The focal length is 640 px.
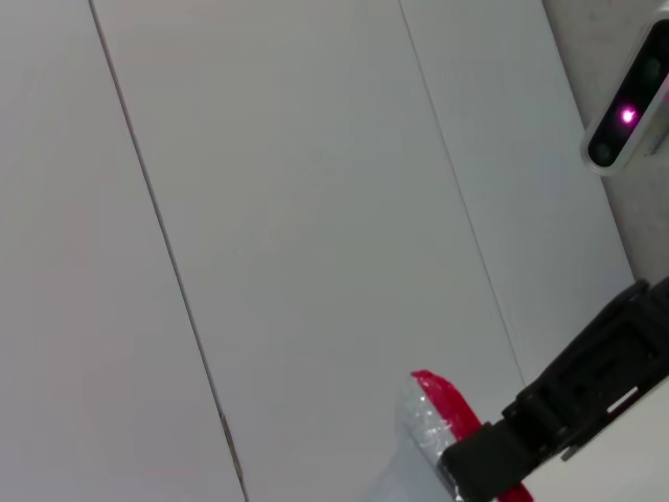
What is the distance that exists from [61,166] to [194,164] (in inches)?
3.81

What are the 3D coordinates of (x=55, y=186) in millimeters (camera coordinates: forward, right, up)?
(410, -173, 43)

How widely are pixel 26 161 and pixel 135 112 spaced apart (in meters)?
0.087

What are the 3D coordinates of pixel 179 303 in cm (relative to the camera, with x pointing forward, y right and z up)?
(44.4, -10.3, -3.5)

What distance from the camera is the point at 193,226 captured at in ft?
1.528

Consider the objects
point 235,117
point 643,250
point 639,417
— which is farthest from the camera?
point 643,250

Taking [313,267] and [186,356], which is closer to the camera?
[186,356]

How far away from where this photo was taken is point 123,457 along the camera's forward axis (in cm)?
39.7

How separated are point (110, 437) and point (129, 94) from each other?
23.6 cm

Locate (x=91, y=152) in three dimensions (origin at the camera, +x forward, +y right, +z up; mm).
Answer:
(430, -158, 68)

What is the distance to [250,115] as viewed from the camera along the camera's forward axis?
0.520 meters

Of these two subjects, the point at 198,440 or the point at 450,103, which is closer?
the point at 198,440

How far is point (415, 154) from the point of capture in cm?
63.6

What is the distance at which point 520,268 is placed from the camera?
70.5cm

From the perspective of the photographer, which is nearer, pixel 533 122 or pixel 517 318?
pixel 517 318

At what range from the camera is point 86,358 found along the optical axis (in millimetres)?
397

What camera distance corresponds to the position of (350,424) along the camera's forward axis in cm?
51.2

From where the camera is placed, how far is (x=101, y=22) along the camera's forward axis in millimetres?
457

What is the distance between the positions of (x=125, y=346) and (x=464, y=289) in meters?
0.350

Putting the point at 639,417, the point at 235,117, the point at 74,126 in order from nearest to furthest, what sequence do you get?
1. the point at 74,126
2. the point at 235,117
3. the point at 639,417

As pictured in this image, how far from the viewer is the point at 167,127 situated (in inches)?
18.56

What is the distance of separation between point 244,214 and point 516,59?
0.469 meters

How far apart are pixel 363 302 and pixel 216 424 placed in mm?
170
